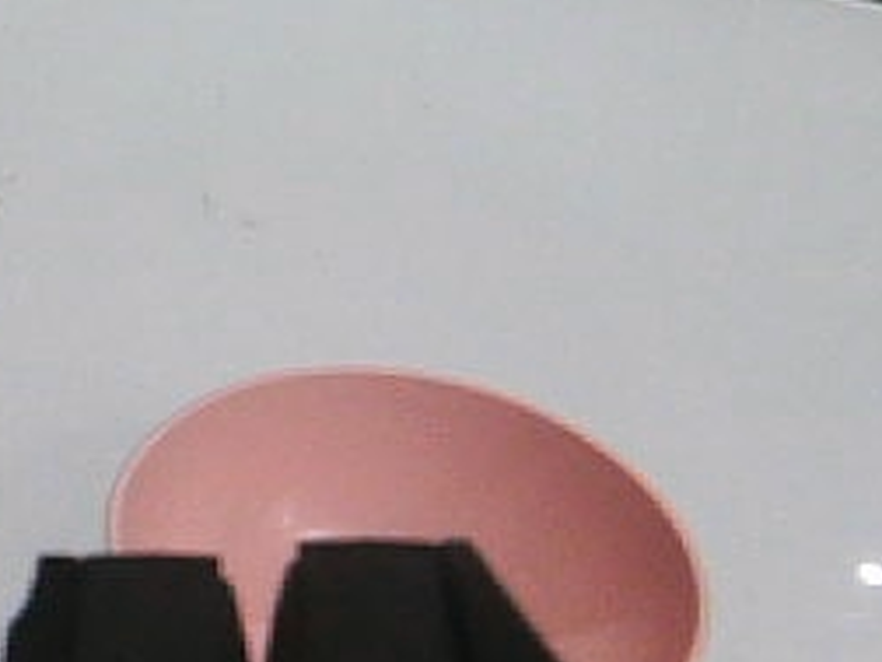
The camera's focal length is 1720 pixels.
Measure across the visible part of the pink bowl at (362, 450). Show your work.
Physical size ≈ 13.5 cm
Opposite edges: (121, 478), (703, 587)
Apparent size = √((703 - 121)² + (587 - 478)²) = 592 px
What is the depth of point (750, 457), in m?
0.532
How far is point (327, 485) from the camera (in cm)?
44.7
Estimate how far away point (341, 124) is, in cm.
70.6
